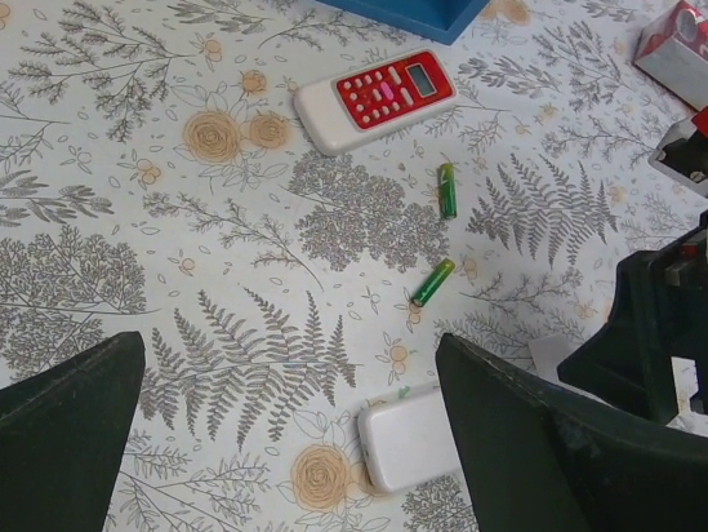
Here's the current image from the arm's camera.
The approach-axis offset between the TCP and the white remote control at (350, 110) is 25.0 cm.
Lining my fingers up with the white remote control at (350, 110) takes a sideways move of 3.9 cm right.
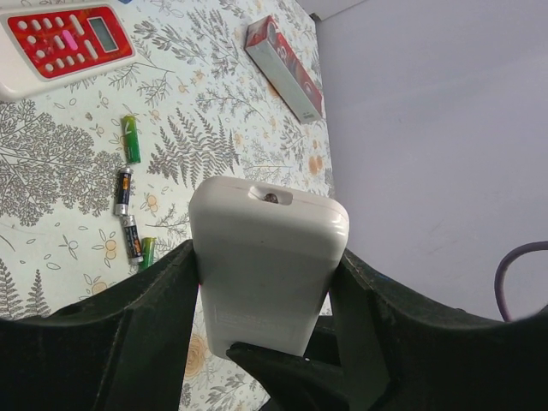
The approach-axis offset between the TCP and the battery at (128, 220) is 9.6 cm.
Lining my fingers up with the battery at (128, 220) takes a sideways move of 12.0 cm left.
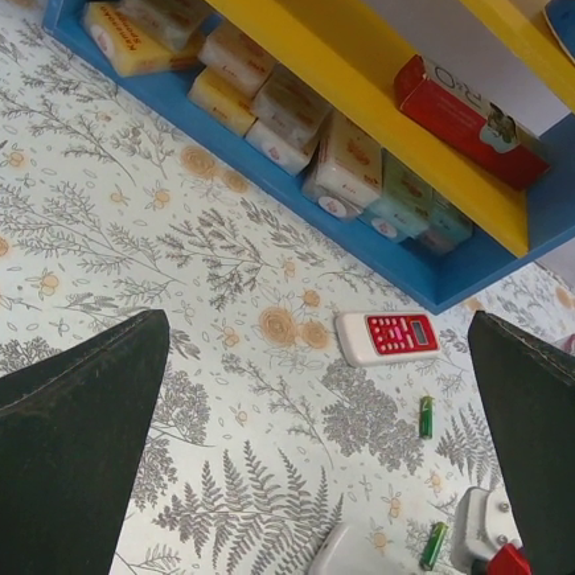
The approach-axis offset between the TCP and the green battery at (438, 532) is 2.8 cm.
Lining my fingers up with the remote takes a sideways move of 5.1 cm right.
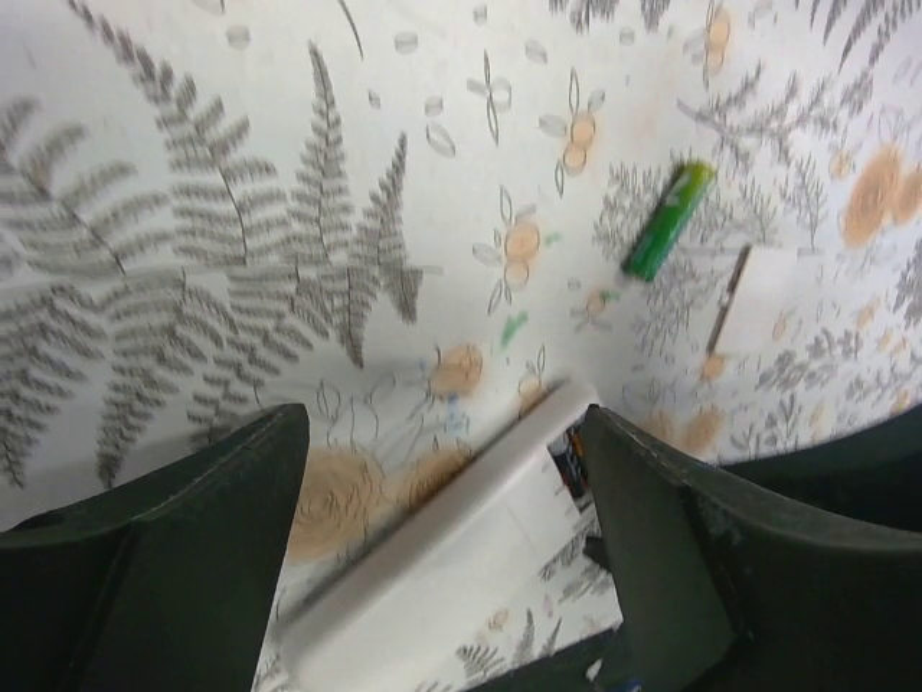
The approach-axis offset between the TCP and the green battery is 7.0 cm.
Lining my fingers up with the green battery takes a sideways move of 7.3 cm right.
